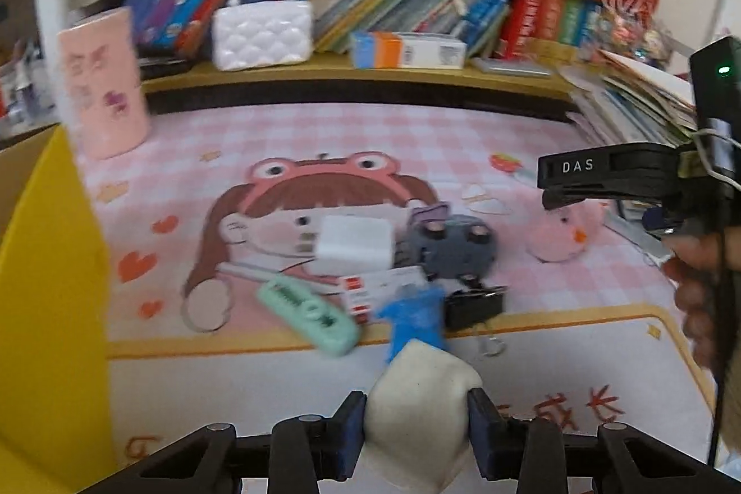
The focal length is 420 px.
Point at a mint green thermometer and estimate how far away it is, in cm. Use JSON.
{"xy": [306, 310], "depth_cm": 24.3}
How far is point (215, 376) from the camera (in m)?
0.223
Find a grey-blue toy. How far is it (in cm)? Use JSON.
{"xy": [459, 243], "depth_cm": 27.6}
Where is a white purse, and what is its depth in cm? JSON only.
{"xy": [261, 34], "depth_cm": 41.9}
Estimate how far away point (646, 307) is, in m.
0.314
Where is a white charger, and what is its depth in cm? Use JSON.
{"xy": [354, 243], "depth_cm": 27.4}
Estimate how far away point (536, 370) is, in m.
0.258
